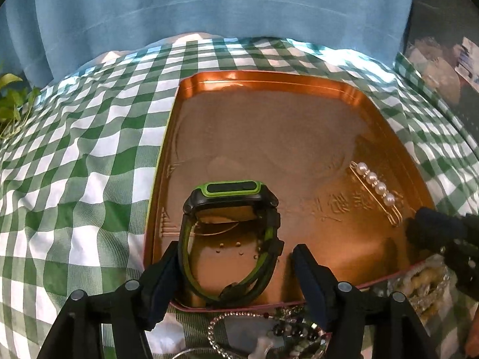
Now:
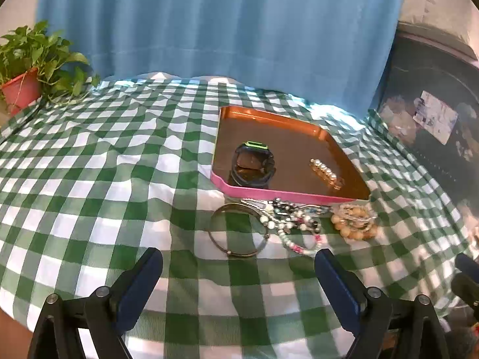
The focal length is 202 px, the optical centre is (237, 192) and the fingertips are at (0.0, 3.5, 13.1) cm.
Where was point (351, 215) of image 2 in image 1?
[417, 291]
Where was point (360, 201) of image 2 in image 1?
[430, 260]
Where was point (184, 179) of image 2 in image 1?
[108, 282]
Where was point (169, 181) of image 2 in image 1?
[92, 285]
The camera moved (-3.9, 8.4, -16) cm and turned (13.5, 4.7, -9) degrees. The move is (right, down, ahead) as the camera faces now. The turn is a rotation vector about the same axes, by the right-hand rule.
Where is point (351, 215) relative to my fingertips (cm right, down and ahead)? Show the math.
Match in image 1: (417, 291)
Lens distortion: too large to triangulate
Depth by eye ≈ 23.9 cm
Right of the camera ≈ 15.4 cm
Down from the camera ≈ 3.1 cm
From the fingertips = (right, down, depth) - fingertips = (15.4, 3.1, 23.9) - (0.0, 3.5, 13.1) = (15.4, -0.4, 10.8) cm
Between the fingers? no
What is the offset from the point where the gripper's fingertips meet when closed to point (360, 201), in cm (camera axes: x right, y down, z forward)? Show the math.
Match in image 1: (430, 260)
Lens distortion: too large to triangulate
Depth by eye ≈ 25.4 cm
Right of the camera ≈ 17.8 cm
Down from the camera ≈ 1.4 cm
From the fingertips = (right, down, depth) - fingertips = (17.8, 1.4, 25.4) - (0.0, 3.5, 13.1) = (17.8, -2.1, 12.3) cm
Between the fingers? no
